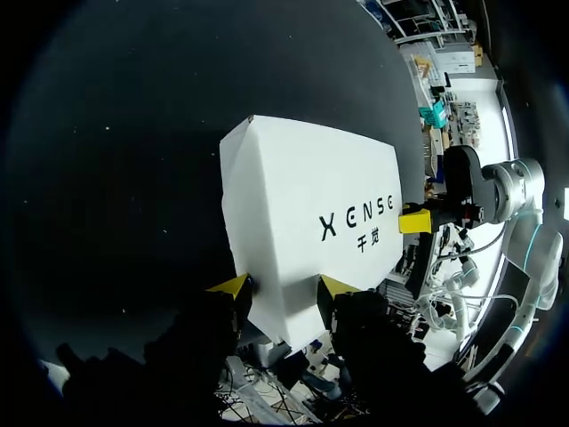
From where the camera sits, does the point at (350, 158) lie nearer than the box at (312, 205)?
no

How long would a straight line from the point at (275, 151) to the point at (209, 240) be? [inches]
2.8 in

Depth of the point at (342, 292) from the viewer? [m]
0.082 m

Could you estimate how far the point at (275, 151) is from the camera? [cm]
8.8 cm

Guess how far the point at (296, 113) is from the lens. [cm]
14.9 cm

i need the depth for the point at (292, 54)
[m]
0.138 m

